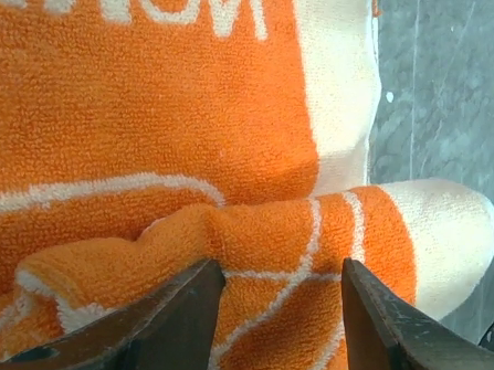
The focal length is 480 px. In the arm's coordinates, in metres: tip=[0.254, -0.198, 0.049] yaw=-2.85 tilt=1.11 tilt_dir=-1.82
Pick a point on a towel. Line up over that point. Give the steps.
Towel: at (165, 88)
Where the gripper would land: (276, 268)
Gap right in the image ≈ -0.025 m
Gap up in the image ≈ 0.056 m
Image right, in the arm's axes = (cos(yaw), sin(yaw)) = (cos(-2.85), sin(-2.85)) = (-0.958, -0.287)
Image up, in the arm's axes = (-sin(yaw), cos(yaw)) = (0.287, -0.958)
Move = gap right × image right + gap up × image up = -0.025 × (-0.958, -0.287) + 0.056 × (0.287, -0.958) = (0.040, -0.046) m
New position = tip + move = (0.254, -0.198) + (0.040, -0.046) = (0.294, -0.244) m
Distance to move = √(0.040² + (-0.046)²) = 0.061 m
Already lined up (within 0.02 m)? 0.061 ≥ 0.02, so no
